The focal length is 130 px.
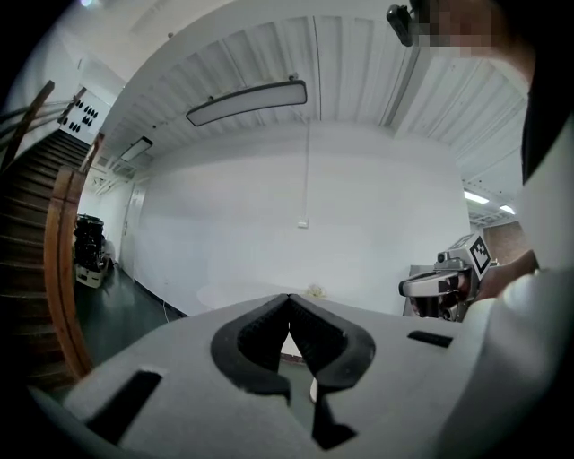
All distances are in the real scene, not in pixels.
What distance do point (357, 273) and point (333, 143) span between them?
1.339m

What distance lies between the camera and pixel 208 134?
1.666 metres

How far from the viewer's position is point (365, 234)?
109.5cm

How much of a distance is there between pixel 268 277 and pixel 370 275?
2.998ft

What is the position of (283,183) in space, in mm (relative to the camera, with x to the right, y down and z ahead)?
(-37, -457, 1319)

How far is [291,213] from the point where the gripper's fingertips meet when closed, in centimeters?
115.9

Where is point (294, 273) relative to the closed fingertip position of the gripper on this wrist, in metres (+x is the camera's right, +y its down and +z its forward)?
(0.054, 0.349, 1.050)

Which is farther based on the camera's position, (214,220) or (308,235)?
(214,220)

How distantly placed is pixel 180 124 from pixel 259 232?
203.7 cm

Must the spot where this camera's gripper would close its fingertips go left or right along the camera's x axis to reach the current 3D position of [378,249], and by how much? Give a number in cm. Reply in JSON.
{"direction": "right", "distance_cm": 78.7}

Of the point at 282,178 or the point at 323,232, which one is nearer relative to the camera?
the point at 323,232

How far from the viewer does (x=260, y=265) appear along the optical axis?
1.231 meters

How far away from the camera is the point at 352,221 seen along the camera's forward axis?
44.70 inches

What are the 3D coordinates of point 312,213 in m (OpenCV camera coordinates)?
(0.228, -0.135, 1.215)

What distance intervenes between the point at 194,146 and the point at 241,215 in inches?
65.50

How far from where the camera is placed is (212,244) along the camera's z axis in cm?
137.5

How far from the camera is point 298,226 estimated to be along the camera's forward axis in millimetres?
1222

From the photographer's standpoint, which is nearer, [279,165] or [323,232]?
[323,232]

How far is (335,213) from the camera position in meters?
1.174

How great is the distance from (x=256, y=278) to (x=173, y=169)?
2.272 m

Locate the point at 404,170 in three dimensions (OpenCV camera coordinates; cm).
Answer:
(122.5, -61.1, 109.8)

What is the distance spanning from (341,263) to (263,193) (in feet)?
3.287

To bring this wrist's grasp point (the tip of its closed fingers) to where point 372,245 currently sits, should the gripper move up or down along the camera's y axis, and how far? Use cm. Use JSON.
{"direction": "down", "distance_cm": 9.3}

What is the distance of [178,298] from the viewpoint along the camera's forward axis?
137.5cm

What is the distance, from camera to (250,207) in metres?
1.347
